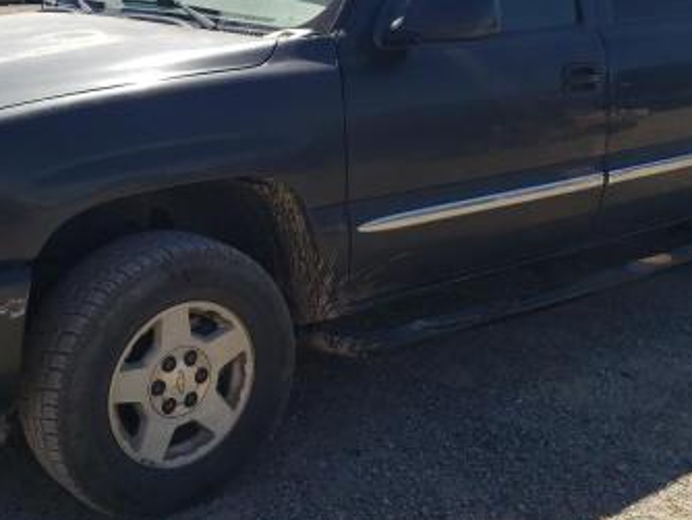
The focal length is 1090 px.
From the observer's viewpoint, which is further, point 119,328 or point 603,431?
point 603,431

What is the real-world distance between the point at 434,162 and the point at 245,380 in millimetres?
972

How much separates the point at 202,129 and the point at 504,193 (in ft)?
4.31

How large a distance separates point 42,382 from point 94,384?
14cm

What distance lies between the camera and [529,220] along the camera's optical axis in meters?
4.09

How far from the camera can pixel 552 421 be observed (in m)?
4.00

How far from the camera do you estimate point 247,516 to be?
328 centimetres

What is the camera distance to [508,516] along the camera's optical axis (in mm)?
3342

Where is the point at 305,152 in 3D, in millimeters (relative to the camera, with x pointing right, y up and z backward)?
(-124, 329, -3306)

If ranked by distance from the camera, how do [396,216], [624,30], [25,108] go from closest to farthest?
[25,108]
[396,216]
[624,30]

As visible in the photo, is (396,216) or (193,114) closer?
(193,114)

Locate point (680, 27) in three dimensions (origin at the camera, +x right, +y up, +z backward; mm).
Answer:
(1385, 964, -4550)

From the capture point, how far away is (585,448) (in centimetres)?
380

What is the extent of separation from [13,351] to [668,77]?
289 centimetres

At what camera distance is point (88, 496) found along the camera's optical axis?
3.05 m

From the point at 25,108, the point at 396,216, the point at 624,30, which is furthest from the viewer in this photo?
the point at 624,30

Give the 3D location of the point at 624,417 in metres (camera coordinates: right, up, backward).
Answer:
(1.01, -0.57, -4.05)

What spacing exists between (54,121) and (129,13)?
1302mm

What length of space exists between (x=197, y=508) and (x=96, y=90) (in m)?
1.29

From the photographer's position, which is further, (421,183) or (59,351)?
(421,183)

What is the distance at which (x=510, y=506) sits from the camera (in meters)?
3.40

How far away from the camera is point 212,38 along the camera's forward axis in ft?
11.3

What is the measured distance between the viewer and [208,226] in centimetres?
354
